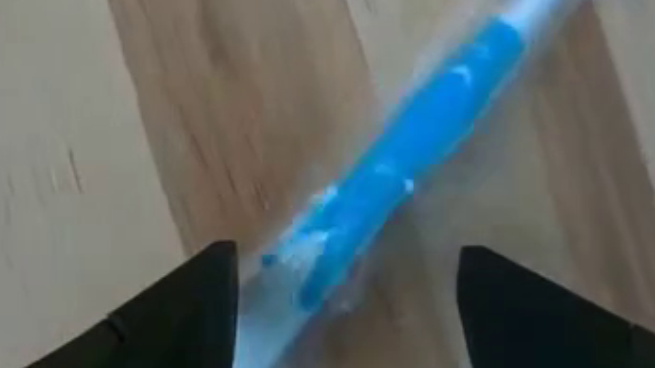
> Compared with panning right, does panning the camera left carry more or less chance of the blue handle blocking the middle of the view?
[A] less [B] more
A
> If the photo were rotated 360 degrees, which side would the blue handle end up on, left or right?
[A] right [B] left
A
